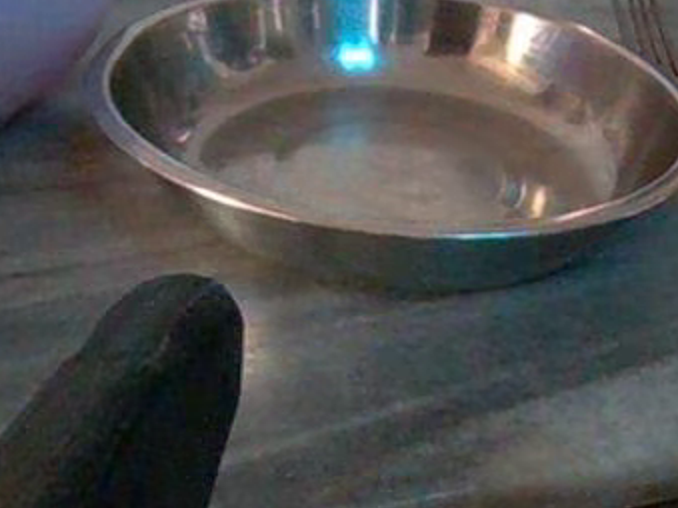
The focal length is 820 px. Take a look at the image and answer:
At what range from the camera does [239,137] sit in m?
0.23

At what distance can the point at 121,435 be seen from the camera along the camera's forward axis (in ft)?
0.23

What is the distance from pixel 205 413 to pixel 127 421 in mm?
19

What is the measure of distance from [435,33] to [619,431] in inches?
6.21

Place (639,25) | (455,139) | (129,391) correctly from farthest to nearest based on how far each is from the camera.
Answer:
(639,25) → (455,139) → (129,391)

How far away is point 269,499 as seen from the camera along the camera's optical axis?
138mm

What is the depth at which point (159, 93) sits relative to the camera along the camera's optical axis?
0.22 m

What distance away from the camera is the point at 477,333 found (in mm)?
173

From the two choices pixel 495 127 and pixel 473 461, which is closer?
pixel 473 461

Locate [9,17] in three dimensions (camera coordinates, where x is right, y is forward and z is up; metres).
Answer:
(-0.073, 0.193, 0.053)

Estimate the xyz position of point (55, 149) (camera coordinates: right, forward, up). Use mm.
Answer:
(-76, 229, 28)

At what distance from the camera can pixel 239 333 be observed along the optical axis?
0.339 feet

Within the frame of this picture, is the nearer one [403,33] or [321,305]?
[321,305]

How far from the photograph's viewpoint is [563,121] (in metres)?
0.24

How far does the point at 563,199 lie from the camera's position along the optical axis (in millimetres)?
215

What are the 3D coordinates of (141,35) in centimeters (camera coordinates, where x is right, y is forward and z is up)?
(-5.2, 22.5, 5.8)

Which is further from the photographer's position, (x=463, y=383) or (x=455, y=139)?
(x=455, y=139)

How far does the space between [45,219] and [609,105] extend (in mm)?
158

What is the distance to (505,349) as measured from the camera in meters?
0.17

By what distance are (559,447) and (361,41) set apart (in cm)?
16.1

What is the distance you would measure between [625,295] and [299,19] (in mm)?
138

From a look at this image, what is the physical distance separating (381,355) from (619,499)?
55 millimetres

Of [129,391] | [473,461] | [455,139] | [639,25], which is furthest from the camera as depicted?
[639,25]
